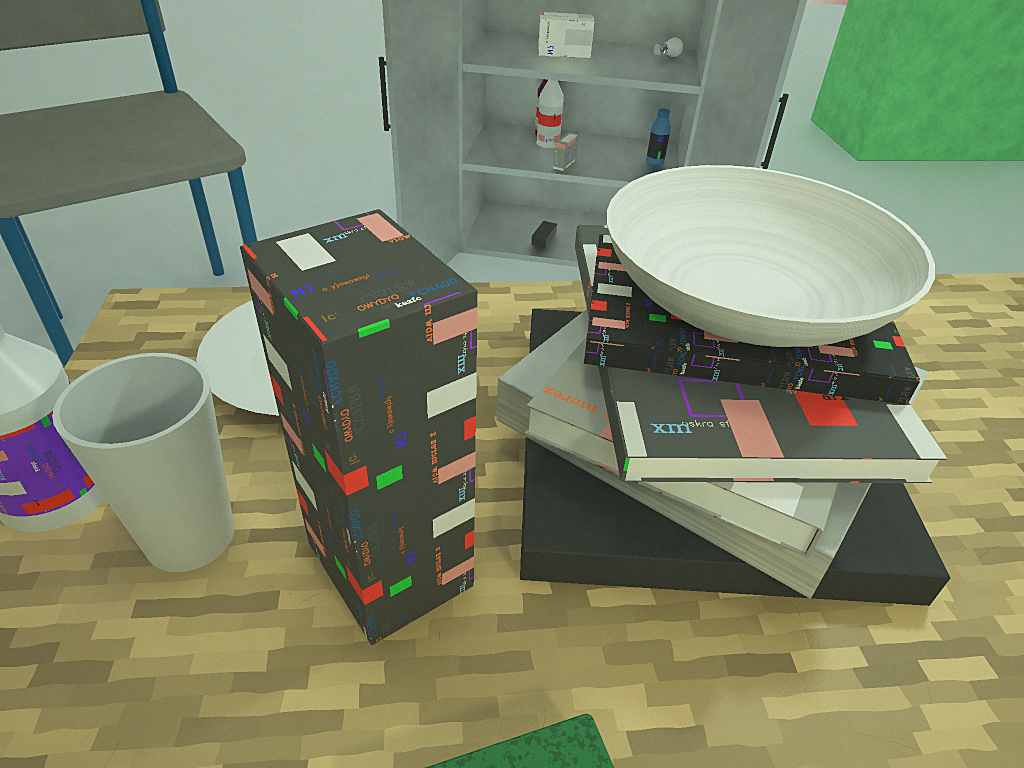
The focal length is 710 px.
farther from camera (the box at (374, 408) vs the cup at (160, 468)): the cup
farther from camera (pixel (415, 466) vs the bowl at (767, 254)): the bowl at (767, 254)
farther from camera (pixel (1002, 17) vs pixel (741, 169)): pixel (1002, 17)
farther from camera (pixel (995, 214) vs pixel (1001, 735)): pixel (995, 214)
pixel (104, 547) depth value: 418 millimeters
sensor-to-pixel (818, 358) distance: 381 millimeters
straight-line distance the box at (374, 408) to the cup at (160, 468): 138 millimeters
